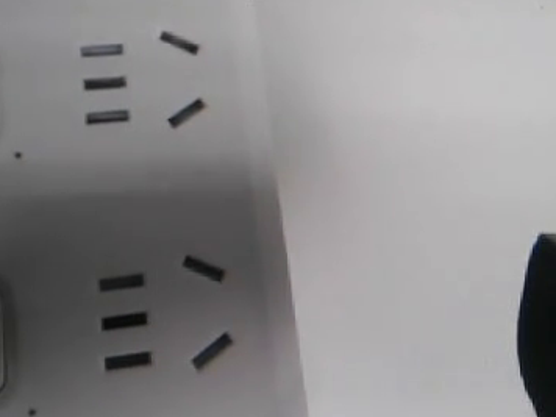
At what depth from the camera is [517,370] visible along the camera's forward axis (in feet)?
0.577

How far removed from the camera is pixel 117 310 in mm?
125

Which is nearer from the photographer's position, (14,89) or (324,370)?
(14,89)

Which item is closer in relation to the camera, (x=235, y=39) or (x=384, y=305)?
(x=235, y=39)

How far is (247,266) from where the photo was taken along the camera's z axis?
0.131m

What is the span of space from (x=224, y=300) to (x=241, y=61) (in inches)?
1.62

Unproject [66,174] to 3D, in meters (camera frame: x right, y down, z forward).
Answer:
(-0.035, -0.006, 0.126)

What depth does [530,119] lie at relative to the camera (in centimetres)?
18.1

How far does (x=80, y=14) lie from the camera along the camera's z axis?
129 mm

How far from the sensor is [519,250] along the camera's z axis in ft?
0.584

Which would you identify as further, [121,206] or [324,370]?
[324,370]

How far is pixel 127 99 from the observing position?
0.423 feet

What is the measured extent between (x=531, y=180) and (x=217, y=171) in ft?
0.274

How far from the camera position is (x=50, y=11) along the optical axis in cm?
12.8

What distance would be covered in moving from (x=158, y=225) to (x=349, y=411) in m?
0.065

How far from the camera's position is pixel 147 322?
126mm

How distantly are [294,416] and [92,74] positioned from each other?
0.215ft

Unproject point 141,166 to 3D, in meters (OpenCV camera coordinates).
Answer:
(-0.023, -0.007, 0.128)

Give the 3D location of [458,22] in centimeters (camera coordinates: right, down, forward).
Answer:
(4.2, -4.3, 17.9)

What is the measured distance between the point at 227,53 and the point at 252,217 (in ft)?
0.096

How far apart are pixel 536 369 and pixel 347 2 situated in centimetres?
9.0
